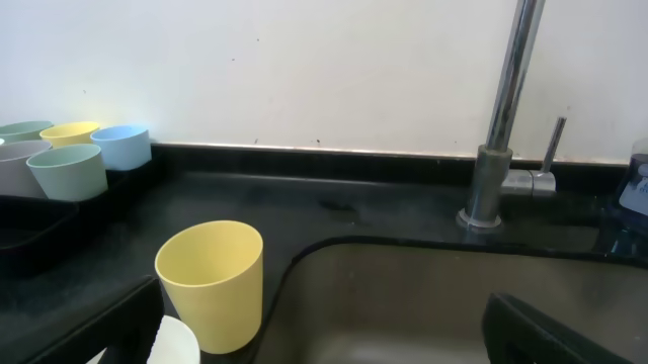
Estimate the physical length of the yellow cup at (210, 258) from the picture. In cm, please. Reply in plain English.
Probably 10.0 cm.

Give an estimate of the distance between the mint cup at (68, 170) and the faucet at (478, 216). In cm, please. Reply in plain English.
49.8 cm

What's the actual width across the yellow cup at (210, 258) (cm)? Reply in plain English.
It measures about 6.7 cm.

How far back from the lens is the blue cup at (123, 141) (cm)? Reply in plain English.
46.9 cm, roughly.

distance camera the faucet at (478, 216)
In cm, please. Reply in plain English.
That's 40.8 cm.

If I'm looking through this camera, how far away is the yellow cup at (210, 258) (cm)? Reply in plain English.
The camera is 27.9 cm from the yellow cup at (210, 258).

